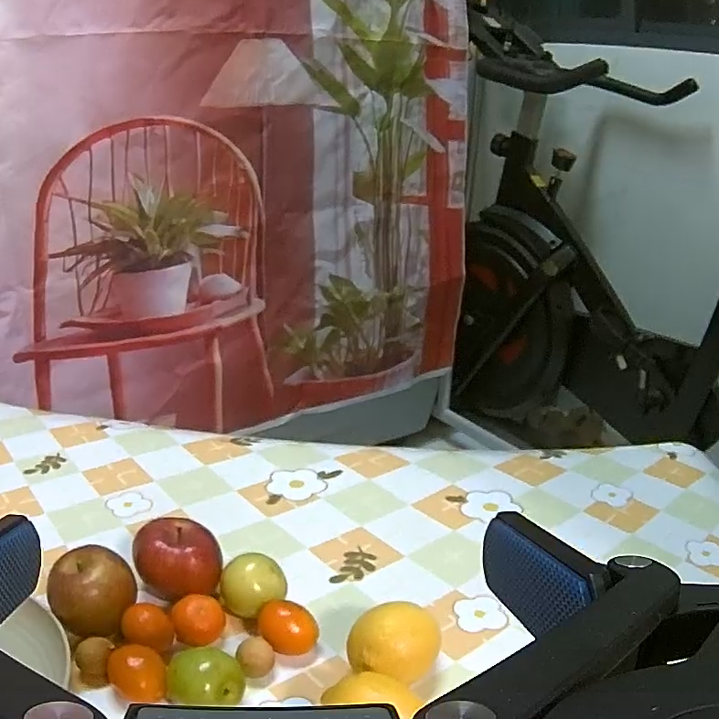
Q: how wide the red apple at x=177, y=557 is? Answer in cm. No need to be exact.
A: Roughly 7 cm.
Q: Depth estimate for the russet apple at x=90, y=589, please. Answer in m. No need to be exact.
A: Roughly 0.45 m.
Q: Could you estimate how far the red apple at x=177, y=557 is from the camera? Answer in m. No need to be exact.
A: Roughly 0.49 m.
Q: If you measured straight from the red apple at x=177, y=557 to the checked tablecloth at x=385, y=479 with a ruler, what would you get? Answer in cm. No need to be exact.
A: Roughly 26 cm.
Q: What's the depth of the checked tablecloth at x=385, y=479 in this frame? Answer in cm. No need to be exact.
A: Roughly 67 cm.
